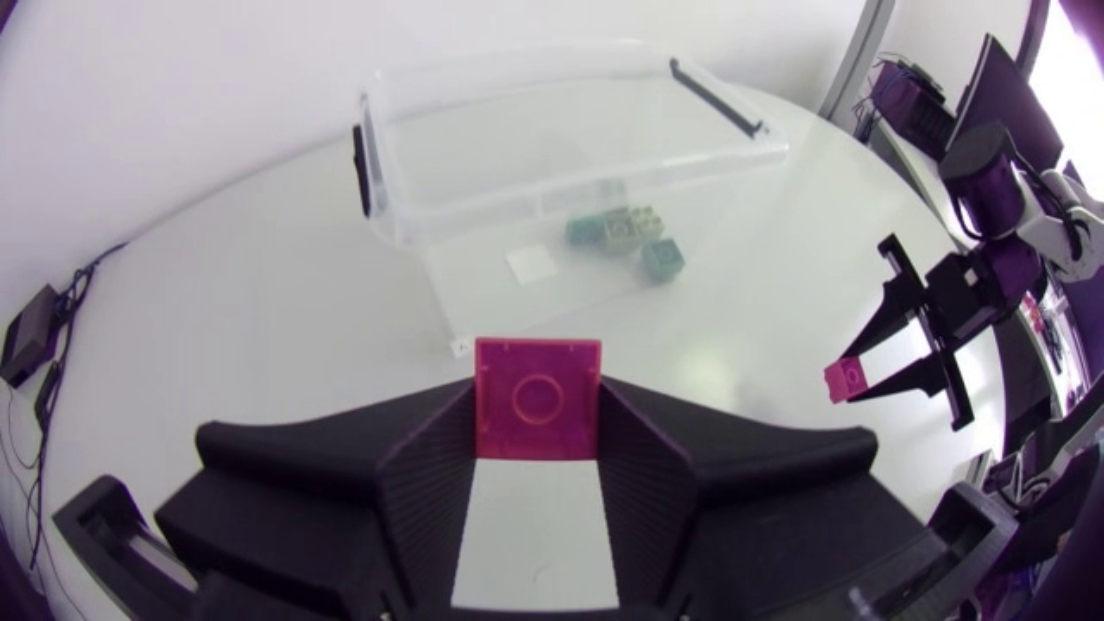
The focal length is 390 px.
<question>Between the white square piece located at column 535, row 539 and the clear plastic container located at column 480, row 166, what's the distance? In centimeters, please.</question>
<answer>about 30.5 cm</answer>
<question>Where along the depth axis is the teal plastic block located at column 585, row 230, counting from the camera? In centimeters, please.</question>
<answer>about 23.9 cm</answer>
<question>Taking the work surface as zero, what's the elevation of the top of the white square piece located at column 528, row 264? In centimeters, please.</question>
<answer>about 10.8 cm</answer>
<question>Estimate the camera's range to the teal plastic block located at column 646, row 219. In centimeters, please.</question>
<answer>about 25.5 cm</answer>
